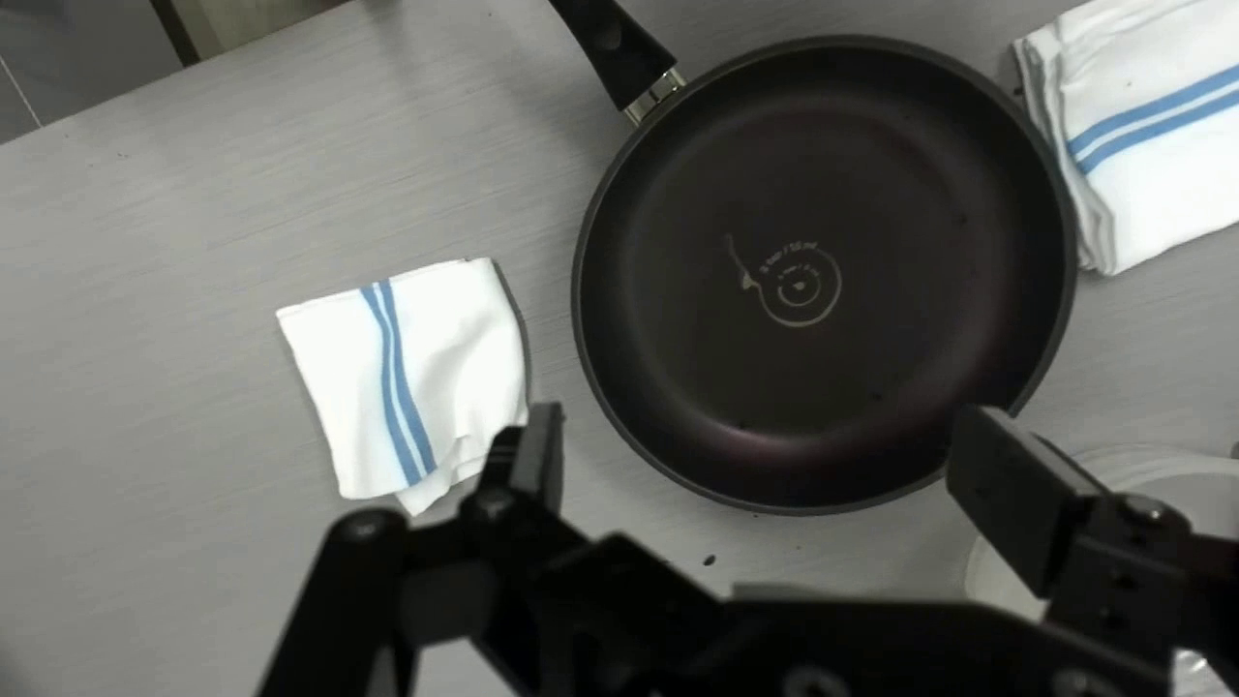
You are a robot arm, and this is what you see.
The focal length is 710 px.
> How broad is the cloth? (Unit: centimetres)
Measured across, the cloth comes to 16.1 cm.
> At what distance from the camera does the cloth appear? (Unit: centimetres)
The depth of the cloth is 47.6 cm.
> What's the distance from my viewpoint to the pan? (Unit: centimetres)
The estimated depth of the pan from the camera is 47.5 cm.
